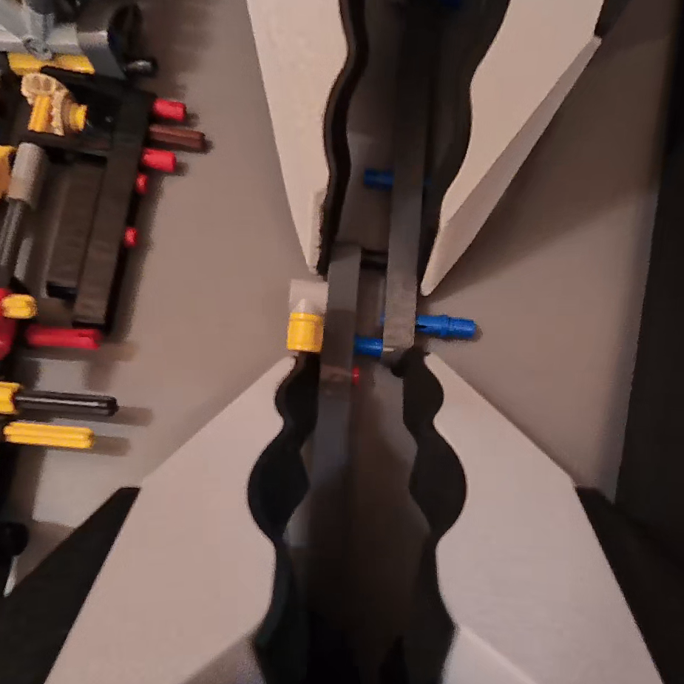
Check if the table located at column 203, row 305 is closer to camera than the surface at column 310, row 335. no
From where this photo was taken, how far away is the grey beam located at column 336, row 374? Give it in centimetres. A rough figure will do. 15 cm
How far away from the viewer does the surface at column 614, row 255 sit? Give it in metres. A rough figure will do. 0.17 m
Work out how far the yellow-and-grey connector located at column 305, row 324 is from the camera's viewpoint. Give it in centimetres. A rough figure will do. 13 cm
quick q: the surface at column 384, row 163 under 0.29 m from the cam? yes
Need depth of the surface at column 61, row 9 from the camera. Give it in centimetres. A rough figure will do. 17 cm
